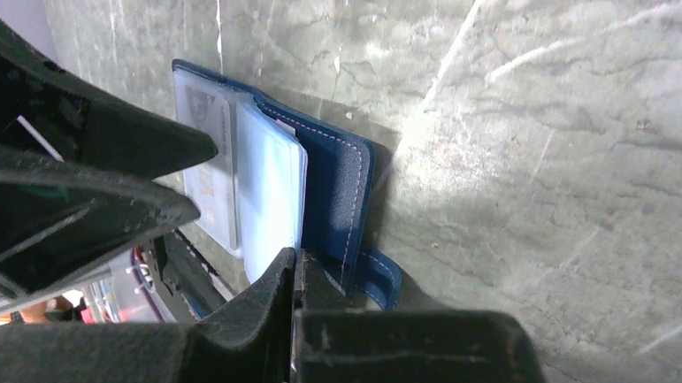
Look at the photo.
To reach the card holder at 363,270, the hand has to go right.
